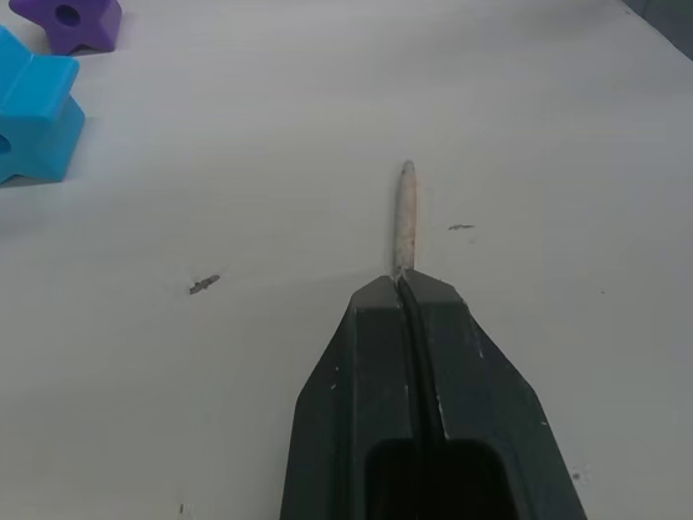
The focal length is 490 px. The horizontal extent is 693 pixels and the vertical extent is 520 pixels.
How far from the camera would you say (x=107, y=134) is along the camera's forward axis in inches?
6.20

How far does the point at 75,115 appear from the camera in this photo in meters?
0.15

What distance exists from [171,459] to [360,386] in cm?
5.1

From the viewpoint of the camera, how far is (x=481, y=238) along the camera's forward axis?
122mm

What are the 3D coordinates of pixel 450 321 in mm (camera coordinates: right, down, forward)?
(16, 9, 74)

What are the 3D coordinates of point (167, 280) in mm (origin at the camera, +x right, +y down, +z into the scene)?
(-44, 5, 120)

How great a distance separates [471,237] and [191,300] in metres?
0.07

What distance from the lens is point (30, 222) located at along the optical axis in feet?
0.45

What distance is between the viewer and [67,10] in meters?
0.18

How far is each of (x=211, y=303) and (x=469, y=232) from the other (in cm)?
6.6

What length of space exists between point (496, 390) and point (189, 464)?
0.201ft

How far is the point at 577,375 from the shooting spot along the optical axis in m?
0.10

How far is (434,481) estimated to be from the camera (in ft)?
0.21

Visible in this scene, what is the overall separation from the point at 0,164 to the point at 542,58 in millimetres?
177

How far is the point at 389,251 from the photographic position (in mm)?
121

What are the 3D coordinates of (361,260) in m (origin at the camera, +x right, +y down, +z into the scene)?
(0.004, 0.000, 0.120)

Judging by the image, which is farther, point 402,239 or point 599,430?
point 402,239

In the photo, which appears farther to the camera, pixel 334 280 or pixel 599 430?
pixel 334 280

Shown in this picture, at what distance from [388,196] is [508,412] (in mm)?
79

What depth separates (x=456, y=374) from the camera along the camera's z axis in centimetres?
6.6

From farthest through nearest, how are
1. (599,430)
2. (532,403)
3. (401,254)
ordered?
(401,254) > (599,430) > (532,403)

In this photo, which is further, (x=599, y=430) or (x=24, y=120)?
(x=24, y=120)

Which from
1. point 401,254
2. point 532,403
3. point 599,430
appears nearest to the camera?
point 532,403
